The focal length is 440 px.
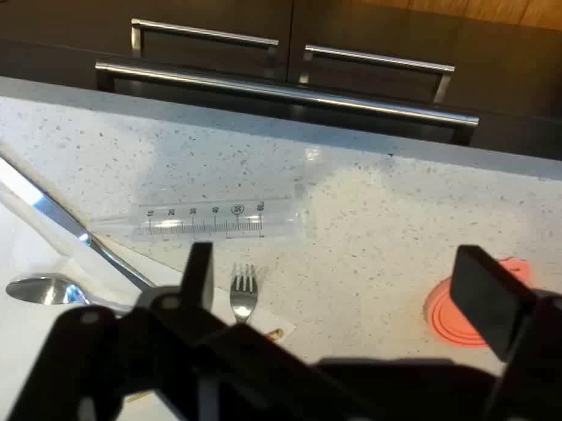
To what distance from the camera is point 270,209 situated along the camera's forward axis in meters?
0.356

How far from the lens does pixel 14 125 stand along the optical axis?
1.058 feet

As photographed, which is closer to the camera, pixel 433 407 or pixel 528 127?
pixel 433 407

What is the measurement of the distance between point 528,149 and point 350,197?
146mm

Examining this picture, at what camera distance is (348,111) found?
34.4 centimetres

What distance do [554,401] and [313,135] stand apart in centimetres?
26.1

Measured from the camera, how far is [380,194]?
0.346 metres

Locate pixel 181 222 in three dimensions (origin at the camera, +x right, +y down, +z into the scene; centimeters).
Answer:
(-8.3, 1.0, 36.4)

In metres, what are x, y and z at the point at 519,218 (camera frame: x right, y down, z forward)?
(0.182, 0.007, 0.355)

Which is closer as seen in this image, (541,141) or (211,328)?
(211,328)

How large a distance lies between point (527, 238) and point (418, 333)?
13.6 centimetres

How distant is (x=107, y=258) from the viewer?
0.387m

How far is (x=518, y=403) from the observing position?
77 millimetres

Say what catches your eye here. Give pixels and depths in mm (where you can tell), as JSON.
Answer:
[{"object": "clear graduated syringe", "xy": [220, 218]}, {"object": "spoon", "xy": [39, 290], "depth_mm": 398}, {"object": "fork", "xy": [243, 290], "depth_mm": 398}, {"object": "knife", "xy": [66, 218], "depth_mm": 367}]

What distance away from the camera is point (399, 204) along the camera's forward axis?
1.152ft

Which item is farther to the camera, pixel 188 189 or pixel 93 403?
pixel 188 189

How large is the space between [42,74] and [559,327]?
0.379 meters

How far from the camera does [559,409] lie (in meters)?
0.077
